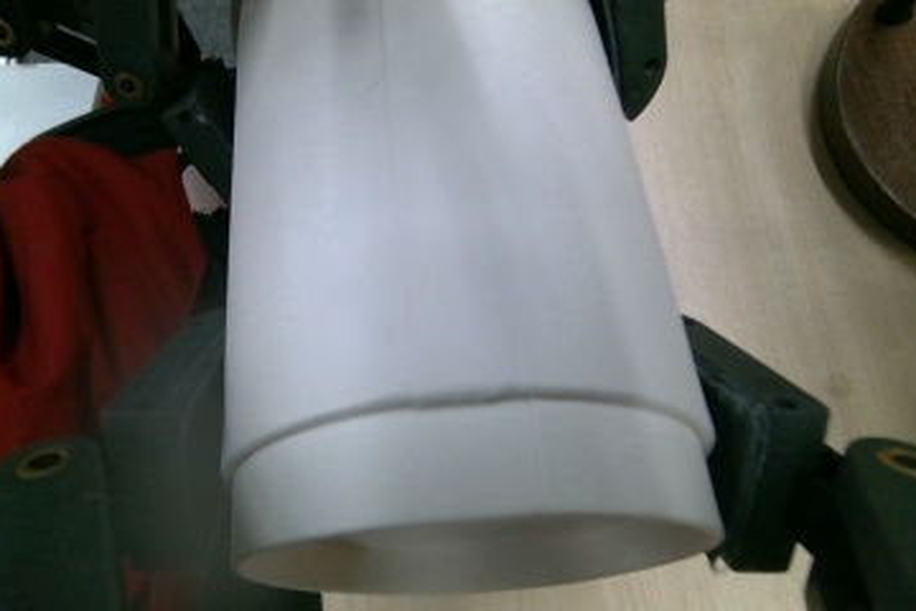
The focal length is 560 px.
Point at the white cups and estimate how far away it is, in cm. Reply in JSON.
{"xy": [449, 291], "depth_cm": 5.7}
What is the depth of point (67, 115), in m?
0.90
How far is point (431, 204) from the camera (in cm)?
6.0
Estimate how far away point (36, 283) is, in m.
0.25
